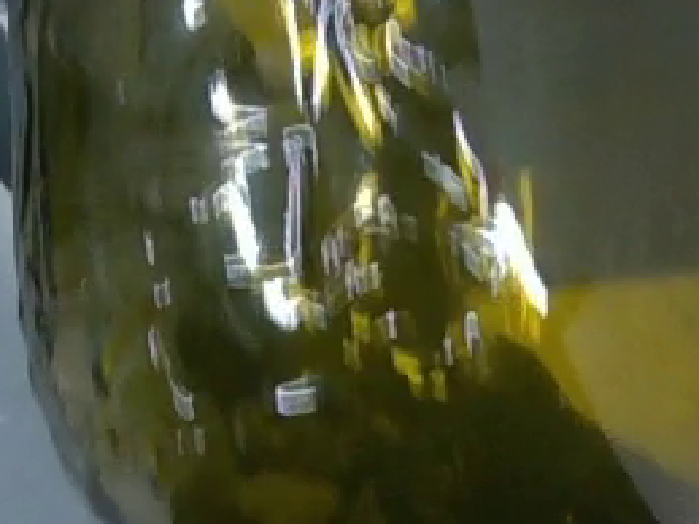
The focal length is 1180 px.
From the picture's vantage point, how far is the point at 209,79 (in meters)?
0.10

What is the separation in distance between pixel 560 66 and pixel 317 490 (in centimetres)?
4.0

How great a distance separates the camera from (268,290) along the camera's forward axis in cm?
9.7

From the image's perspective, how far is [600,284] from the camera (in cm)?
9.5

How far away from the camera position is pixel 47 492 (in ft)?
1.66

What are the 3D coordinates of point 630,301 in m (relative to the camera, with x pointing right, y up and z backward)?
(0.023, -0.003, -0.096)

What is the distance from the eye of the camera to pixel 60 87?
0.11 m

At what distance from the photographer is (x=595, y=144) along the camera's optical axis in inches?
3.73

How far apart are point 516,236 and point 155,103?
3.2 cm

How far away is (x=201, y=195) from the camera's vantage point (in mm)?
99

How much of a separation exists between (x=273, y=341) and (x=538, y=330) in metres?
0.02

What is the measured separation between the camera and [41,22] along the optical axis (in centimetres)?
11.0

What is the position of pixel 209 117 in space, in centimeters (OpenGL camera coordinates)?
(-1.1, 1.1, -9.8)

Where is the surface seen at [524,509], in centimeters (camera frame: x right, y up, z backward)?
(1.5, -2.1, -9.8)

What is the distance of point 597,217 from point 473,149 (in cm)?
1.2

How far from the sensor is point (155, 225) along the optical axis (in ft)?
0.33
